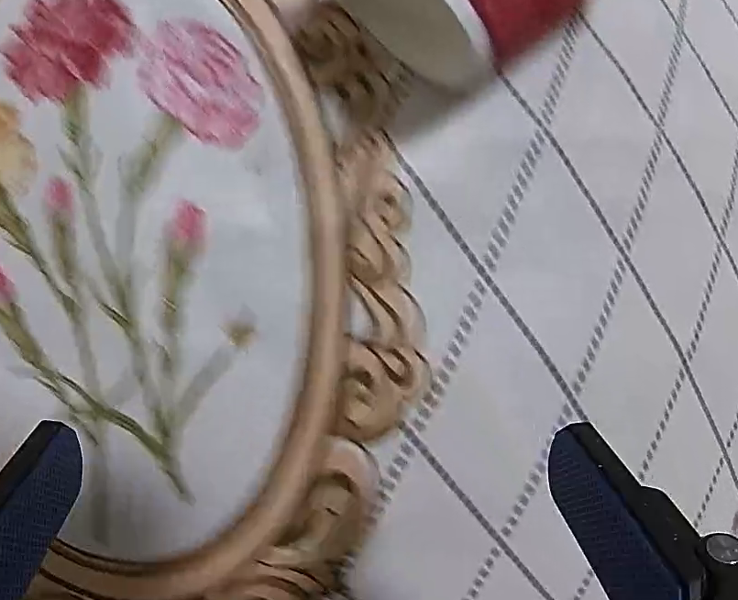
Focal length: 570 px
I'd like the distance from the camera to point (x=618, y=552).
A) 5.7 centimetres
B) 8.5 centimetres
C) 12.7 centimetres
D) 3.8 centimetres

B) 8.5 centimetres

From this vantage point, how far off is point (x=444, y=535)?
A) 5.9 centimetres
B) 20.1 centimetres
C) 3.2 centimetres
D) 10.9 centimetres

B) 20.1 centimetres

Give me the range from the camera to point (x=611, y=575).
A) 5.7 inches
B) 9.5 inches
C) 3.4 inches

C) 3.4 inches

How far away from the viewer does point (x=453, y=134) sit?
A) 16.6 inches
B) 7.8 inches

B) 7.8 inches

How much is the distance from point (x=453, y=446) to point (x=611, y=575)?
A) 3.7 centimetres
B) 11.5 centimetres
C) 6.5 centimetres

B) 11.5 centimetres

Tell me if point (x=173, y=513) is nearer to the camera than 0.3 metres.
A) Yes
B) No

A) Yes

